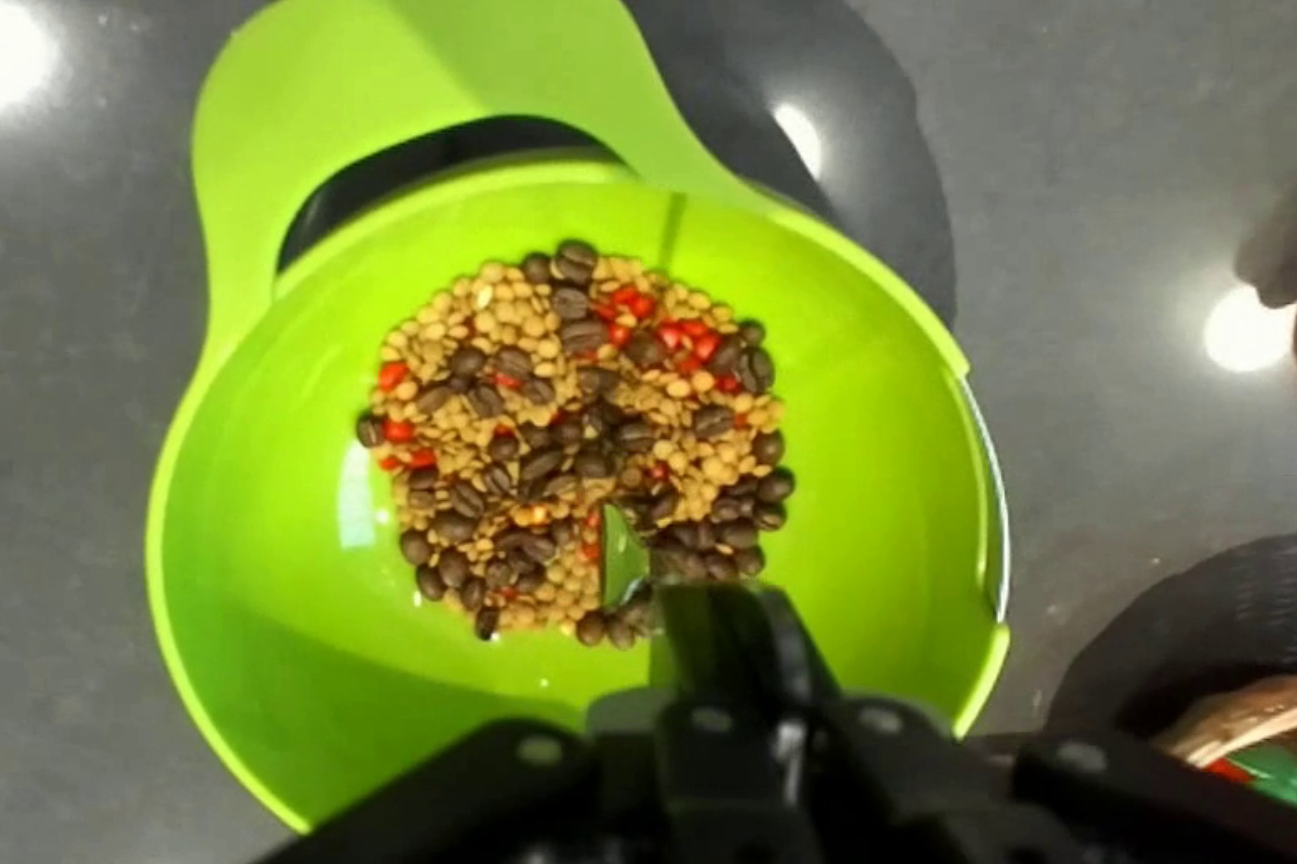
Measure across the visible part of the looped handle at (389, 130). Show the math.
Actual size ≈ 8.6 cm
Edge pixels: (195, 190), (646, 53)
Apparent size = √((646 - 195)² + (190 - 53)²) = 471 px
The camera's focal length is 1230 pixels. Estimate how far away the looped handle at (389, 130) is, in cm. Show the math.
Distance from the camera = focal length × actual size / apparent size = 1230 × 8.6 / 471 = 22.5 cm
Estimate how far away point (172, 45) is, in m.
0.296
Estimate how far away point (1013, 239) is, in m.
0.312
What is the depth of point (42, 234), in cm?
32.1
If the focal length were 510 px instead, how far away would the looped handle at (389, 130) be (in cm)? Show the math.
Distance from the camera = focal length × actual size / apparent size = 510 × 8.6 / 471 = 9.3 cm
